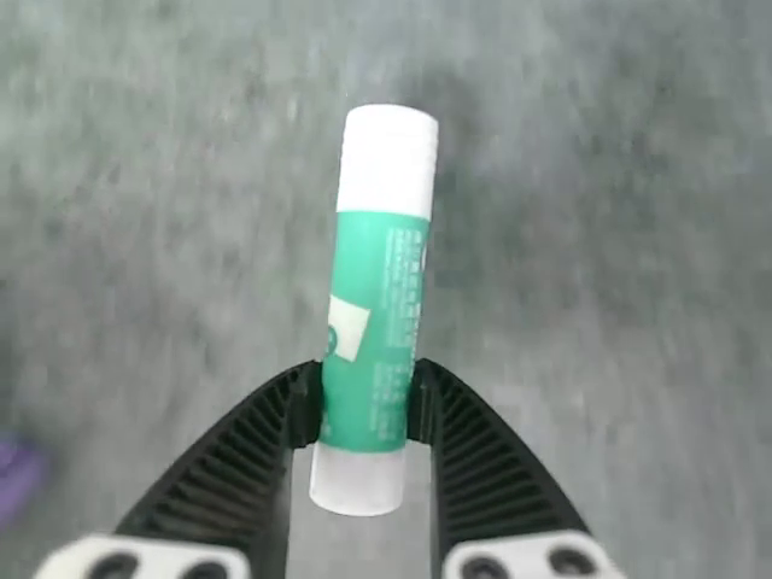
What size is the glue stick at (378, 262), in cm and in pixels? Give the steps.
Real span ≈ 9.0 cm
Opposite edges: (355, 514), (393, 106)
Span in pixels = √((393 − 355)² + (514 − 106)²) = 410 px
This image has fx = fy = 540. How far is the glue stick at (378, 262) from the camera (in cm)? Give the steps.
Depth = focal length × real span / span in pixels = 540 × 9.0 / 410 = 11.9 cm
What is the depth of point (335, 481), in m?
0.12
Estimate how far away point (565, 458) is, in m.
0.16
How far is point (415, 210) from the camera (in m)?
0.12
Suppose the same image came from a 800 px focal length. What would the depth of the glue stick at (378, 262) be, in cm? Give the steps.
Depth = focal length × real span / span in pixels = 800 × 9.0 / 410 = 17.6 cm
